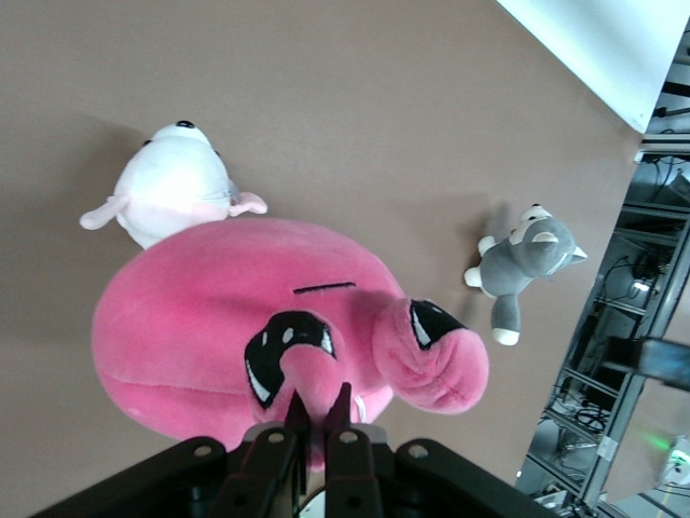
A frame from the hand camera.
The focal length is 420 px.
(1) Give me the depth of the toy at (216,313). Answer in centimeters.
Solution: 20cm.
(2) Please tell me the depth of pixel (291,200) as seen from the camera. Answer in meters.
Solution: 0.60m.
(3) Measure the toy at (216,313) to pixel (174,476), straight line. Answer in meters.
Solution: 0.11m.
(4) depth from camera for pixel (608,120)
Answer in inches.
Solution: 39in.
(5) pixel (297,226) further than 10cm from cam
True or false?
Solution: True.
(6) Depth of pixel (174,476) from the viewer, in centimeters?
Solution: 10cm.
